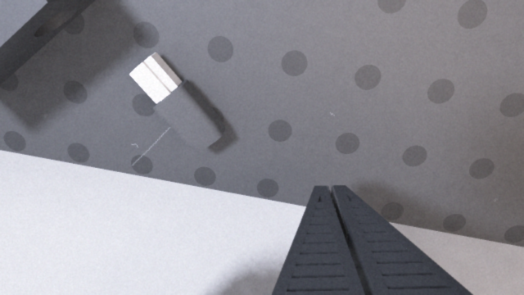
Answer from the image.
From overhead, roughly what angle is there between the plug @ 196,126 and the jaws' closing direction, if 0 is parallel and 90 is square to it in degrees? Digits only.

53

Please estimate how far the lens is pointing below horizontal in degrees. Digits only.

63

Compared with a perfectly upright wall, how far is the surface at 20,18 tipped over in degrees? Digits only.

90

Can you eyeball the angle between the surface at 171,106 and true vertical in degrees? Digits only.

90

